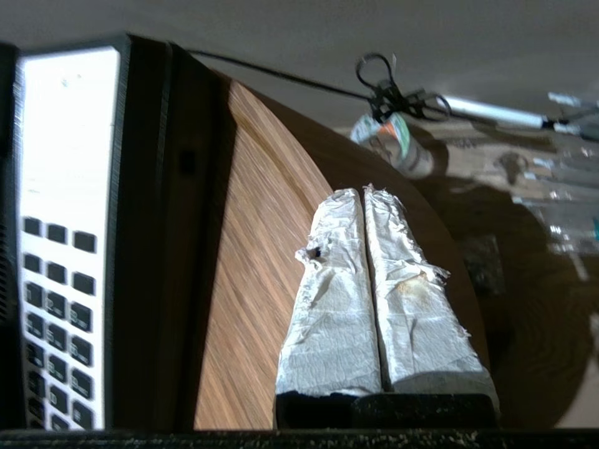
Estimate the camera's range to the small bottle near (394, 141). (Unit: metres) Leave out the unit. -> 0.680
Between the point at (35, 209) and the point at (499, 249), which is nearer the lens? -> point at (35, 209)
What's the distance to the point at (93, 378) from the camera position? (Unit: metres) Leave out the unit. -> 0.171
Compute the depth of the point at (103, 58) in camera coordinates. (Unit: metres) Leave out the unit. -> 0.156
Estimate the distance from the camera to the point at (327, 176). (Unit: metres) Leave out the unit. -> 0.157
